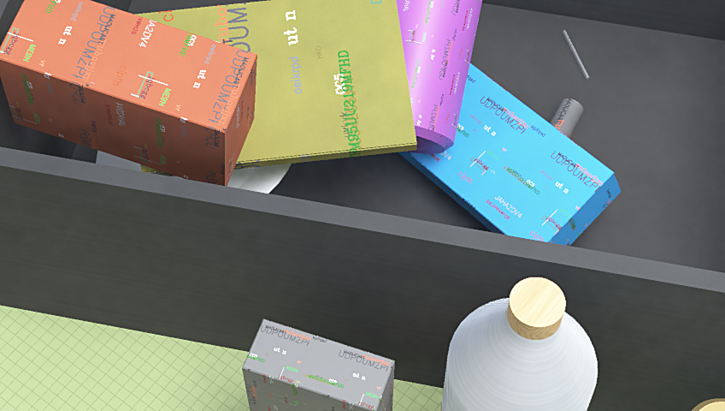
Please give distance of point (707,257) from point (304,299).
Options: 35.2 cm | 69.5 cm
=> 35.2 cm
Which is more close to camera, the box @ (130,86) or point (491,110)?
Options: point (491,110) | the box @ (130,86)
=> the box @ (130,86)
Point (491,110) is how far from the box @ (130,86)?
Options: 62.4 cm | 33.2 cm
=> 33.2 cm
What depth does the camera see point (126,6) at?
Options: 76.4 cm | 188.4 cm | 119.9 cm
=> 119.9 cm
Need depth of point (364,344) from the camera.
Options: 32.4 cm | 56.1 cm | 168.6 cm | 97.3 cm
=> 97.3 cm
Say whether point (707,257) is located less than 44 cm from the camera that shot this.
Options: Yes | No
=> No
Quick sanity check: point (662,397) more than 190 cm out from the camera?
Options: No | Yes
=> No
